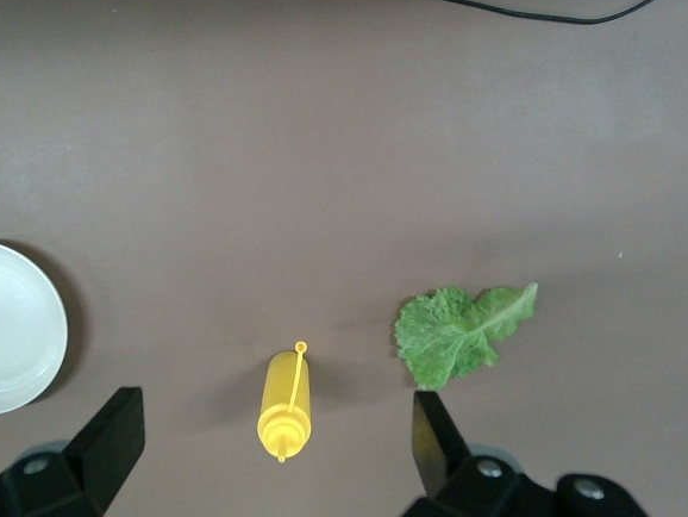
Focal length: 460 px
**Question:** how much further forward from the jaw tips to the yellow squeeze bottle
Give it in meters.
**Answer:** 0.22 m

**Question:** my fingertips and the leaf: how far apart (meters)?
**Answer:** 0.41 m

